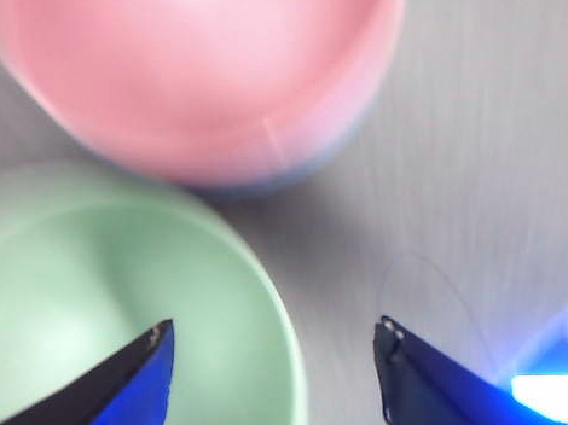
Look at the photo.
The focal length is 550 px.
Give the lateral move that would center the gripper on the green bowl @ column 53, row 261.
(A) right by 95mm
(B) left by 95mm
(B) left by 95mm

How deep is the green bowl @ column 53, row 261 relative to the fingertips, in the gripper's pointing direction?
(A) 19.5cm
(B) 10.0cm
(B) 10.0cm

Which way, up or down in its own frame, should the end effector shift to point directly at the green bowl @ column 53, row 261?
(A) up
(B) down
(B) down

